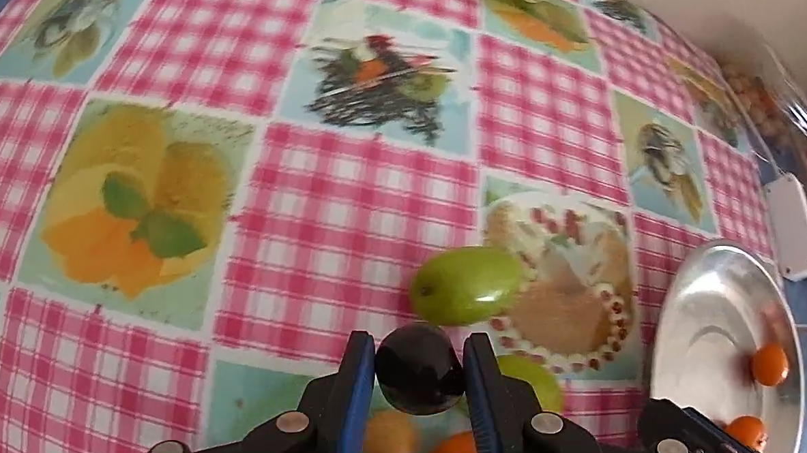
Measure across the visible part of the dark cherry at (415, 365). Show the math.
Actual size: about 2.8 cm
Edge pixels: (401, 326), (434, 414)
Apparent size = sqrt((434 - 401)^2 + (414 - 326)^2) = 94 px
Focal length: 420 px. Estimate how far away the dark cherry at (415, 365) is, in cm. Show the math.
Depth = focal length * actual size / apparent size = 420 * 2.8 / 94 = 12.5 cm
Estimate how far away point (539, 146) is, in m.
0.269
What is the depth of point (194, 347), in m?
0.166
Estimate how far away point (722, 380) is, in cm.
24.8
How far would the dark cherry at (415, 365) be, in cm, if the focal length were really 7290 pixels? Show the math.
Depth = focal length * actual size / apparent size = 7290 * 2.8 / 94 = 217.1 cm
